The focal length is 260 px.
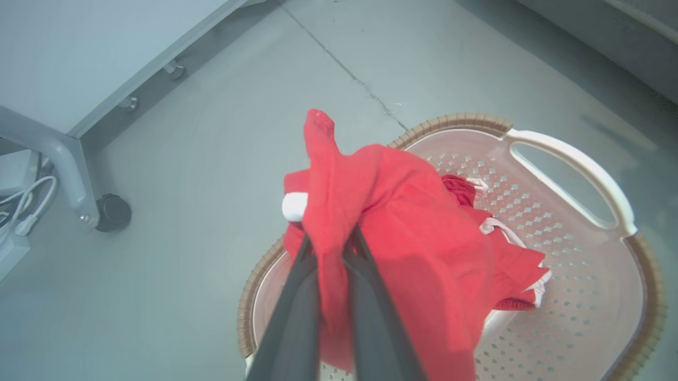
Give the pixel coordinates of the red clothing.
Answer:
[418,227]

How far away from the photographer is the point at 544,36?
1.322 feet

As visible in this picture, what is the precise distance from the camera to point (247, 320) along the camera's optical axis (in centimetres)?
22.2

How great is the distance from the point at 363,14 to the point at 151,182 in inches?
20.21

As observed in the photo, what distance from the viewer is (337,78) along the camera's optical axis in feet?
1.512

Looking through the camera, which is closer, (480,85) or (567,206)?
(567,206)

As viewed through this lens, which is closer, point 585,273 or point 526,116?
point 585,273

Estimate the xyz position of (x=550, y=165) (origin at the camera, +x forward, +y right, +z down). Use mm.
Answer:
(349, 291, -24)

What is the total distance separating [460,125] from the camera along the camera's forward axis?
0.750 feet

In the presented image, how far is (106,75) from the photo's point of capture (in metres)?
0.418

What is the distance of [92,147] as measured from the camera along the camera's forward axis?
1.778ft

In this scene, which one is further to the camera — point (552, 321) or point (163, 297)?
point (163, 297)

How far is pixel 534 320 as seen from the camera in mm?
254

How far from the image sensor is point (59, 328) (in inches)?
16.68

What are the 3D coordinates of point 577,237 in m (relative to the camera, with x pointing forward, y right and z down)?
(0.212, 0.202, 0.046)

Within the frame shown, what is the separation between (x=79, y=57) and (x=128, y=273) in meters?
0.355

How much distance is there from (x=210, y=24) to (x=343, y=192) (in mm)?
536

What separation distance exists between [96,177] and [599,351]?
2.549 ft
